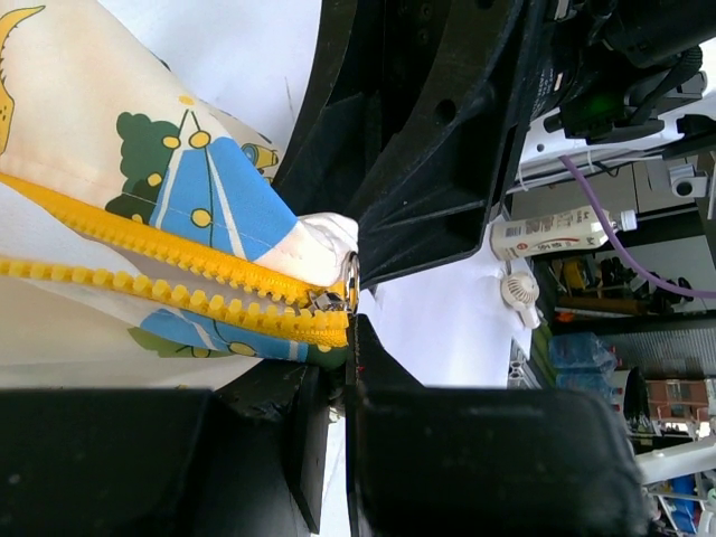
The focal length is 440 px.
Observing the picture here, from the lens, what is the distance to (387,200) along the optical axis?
0.484ft

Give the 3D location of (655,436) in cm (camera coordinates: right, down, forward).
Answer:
(272.6, 150.9, 398.6)

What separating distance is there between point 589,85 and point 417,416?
0.820 ft

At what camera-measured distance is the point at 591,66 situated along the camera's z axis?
0.210 m

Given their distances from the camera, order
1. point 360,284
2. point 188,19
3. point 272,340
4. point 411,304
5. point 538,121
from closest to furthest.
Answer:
point 272,340 → point 360,284 → point 188,19 → point 538,121 → point 411,304

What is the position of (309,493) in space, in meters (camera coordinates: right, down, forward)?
(-0.009, 0.041, 0.080)

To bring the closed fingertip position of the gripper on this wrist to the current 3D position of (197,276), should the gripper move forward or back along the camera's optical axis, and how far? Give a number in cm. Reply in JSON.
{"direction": "back", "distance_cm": 3.3}

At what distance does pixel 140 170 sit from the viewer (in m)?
0.124

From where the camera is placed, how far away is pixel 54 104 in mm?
127

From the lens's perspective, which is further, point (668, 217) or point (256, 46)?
point (668, 217)

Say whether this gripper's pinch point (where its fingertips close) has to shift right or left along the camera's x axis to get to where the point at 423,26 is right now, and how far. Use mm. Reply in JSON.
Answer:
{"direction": "right", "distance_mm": 30}

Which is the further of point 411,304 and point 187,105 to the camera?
point 411,304

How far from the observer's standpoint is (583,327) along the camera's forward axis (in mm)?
4034

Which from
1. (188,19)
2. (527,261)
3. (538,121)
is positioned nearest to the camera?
(188,19)

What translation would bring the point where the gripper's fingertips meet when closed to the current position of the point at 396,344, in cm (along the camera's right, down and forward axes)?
(5.0, 6.6, 35.7)

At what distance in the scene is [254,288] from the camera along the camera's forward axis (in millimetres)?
115

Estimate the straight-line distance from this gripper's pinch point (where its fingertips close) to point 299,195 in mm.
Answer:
56

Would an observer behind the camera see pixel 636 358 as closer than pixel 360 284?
No

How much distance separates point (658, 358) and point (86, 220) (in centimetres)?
483.2

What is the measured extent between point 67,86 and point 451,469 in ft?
0.496

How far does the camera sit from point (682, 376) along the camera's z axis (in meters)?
4.001

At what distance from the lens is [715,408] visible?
3.804 m

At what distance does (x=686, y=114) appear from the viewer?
1.276 ft

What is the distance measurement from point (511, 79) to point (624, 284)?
4877mm

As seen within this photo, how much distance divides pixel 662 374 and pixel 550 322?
114.7cm

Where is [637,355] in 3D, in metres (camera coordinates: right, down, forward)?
(2.552, 0.757, 3.977)

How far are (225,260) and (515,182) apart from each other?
0.707 meters
